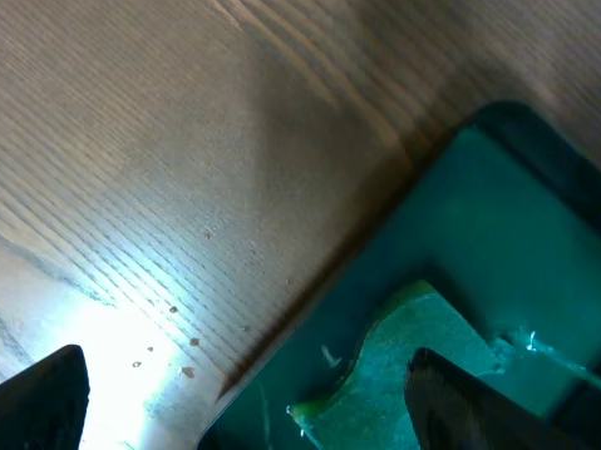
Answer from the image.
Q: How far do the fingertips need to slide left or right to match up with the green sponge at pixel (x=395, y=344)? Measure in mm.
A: Right 86 millimetres.
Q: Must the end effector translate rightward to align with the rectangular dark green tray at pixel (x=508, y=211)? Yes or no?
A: Yes.
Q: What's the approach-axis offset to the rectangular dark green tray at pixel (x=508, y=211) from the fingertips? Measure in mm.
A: Approx. 164 millimetres.
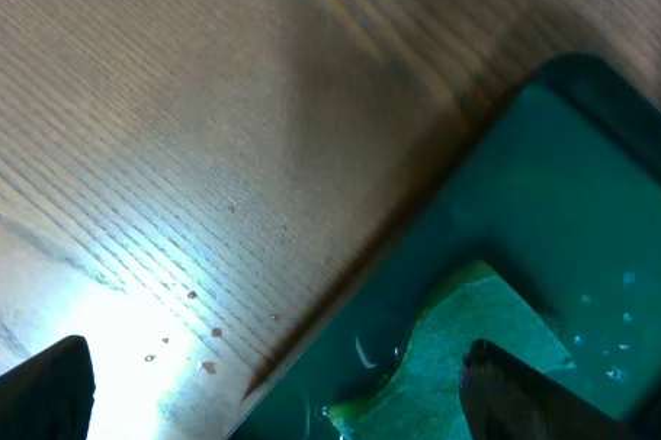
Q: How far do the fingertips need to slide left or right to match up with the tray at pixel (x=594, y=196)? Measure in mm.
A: Right 174 millimetres.
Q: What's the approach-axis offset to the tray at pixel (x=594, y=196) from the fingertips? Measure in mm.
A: Approx. 161 millimetres.
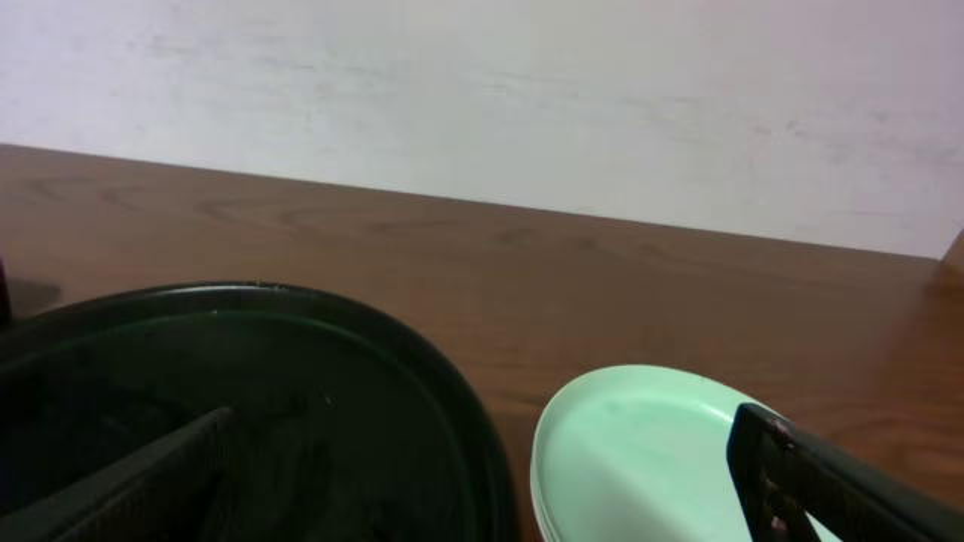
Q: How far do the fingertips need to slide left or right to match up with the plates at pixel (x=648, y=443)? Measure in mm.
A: Right 105 millimetres.
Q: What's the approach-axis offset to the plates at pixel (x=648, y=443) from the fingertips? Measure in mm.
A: Approx. 159 millimetres.
